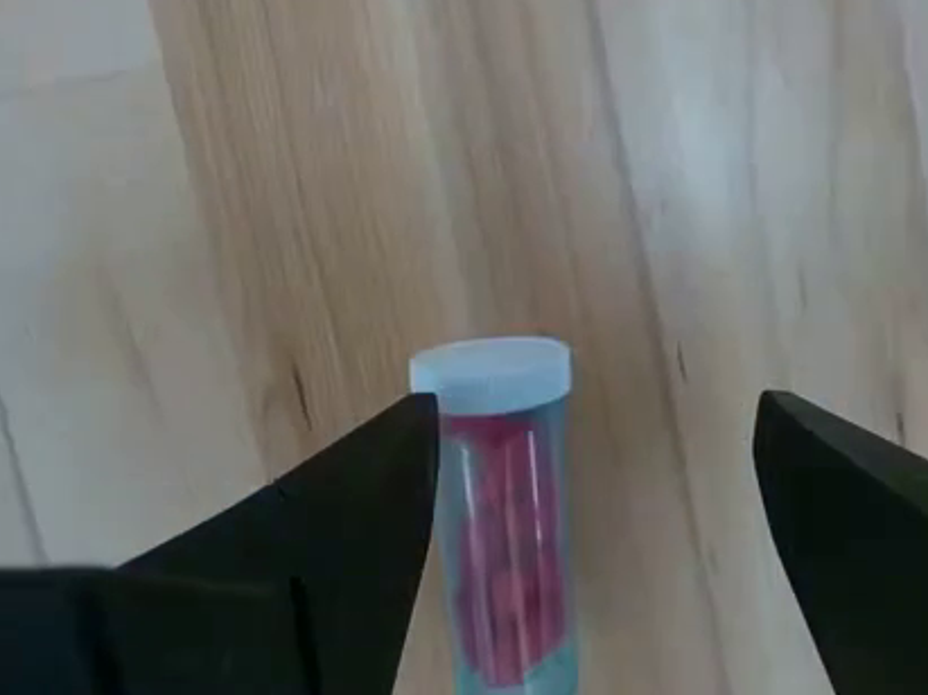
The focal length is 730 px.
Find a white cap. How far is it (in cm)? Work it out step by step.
Location: (491, 375)
Endpoints: (412, 381), (570, 371)
Size in the image = √((570 - 412)² + (381 - 371)²) = 158 px
True size ≈ 2.5 cm
Distance from the camera = focal length × true size / size in the image = 730 × 2.5 / 158 = 11.6 cm
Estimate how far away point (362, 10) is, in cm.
12.8
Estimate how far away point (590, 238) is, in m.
0.133
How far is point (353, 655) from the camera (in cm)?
7.1
